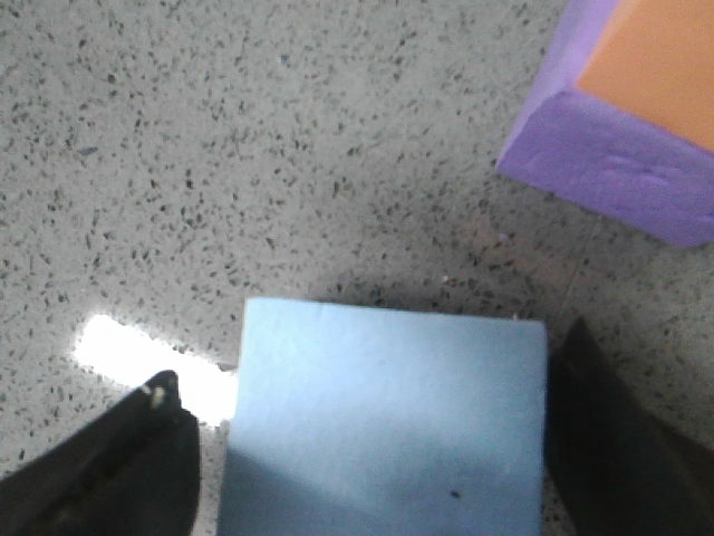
Tell me if the spot at pixel (597, 455) is nearer to the camera than 60 millimeters.

no

Tell me if the spot at pixel (306, 77) is nearer to the camera than 300 millimeters.

yes

Tell me if the spot at pixel (483, 97) is nearer to the camera than 250 millimeters.

yes

